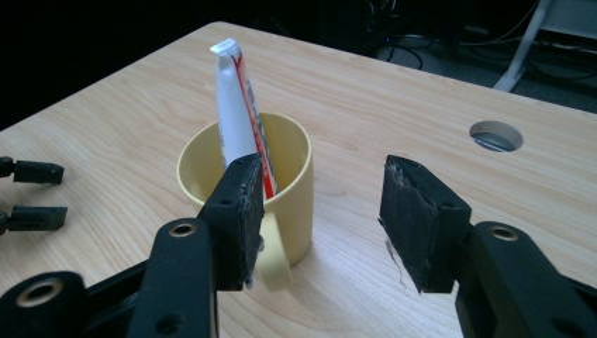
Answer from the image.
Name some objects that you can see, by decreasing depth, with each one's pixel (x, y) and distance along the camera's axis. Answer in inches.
- yellow mug: [286, 224]; 7.5 in
- white toothpaste tube: [241, 128]; 6.8 in

